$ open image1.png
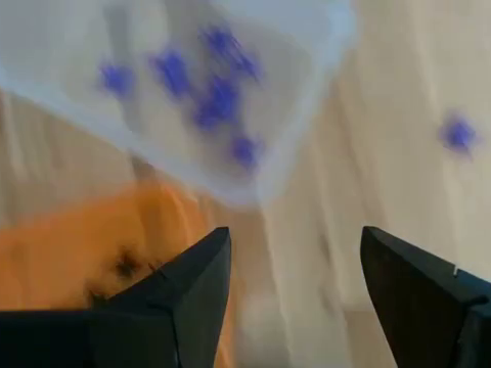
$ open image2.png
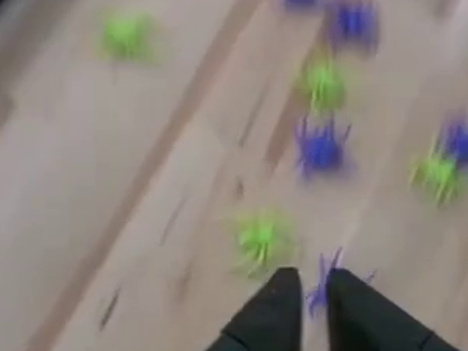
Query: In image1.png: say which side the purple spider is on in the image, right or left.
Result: left
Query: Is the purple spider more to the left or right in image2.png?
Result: right
